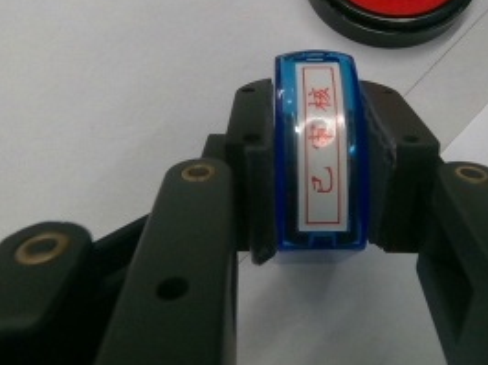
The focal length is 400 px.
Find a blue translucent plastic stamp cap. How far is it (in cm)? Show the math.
Pixel: (320, 110)
Edges: (321, 52), (321, 248)
Size in pixels = 248 - 52 = 196 px
Physical size ~ 5.4 cm
Depth = focal length * physical size / size in pixels = 400 * 5.4 / 196 = 11.0 cm
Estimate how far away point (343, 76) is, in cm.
10.8
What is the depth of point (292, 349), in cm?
12.5
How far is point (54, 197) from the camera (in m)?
0.14
